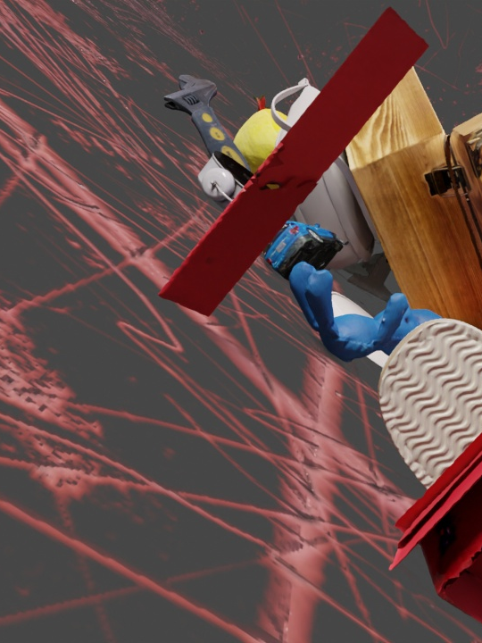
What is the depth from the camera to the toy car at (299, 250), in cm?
78.6
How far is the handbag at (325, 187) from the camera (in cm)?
94.7
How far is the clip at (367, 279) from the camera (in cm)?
101.4
